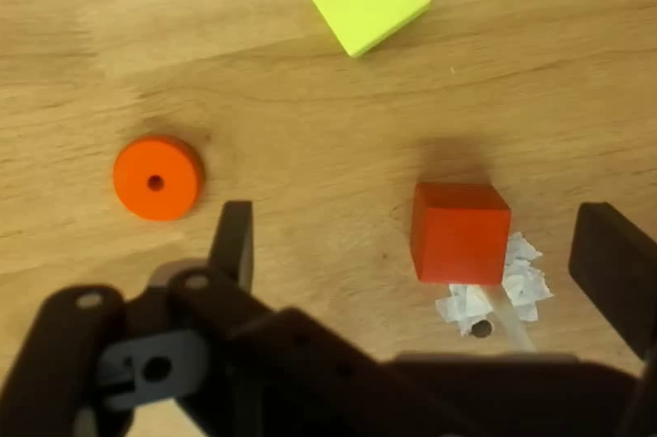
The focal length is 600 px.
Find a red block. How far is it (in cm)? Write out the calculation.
Pixel: (463, 217)
Opposite edges: (458, 282), (462, 184)
Span in pixels = √((462 - 458)² + (282 - 184)²) = 98 px
Actual span ≈ 3.9 cm
Distance = focal length · actual span / span in pixels = 600 · 3.9 / 98 = 23.9 cm
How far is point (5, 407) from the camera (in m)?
0.083
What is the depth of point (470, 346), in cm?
27.4
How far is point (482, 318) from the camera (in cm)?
26.8
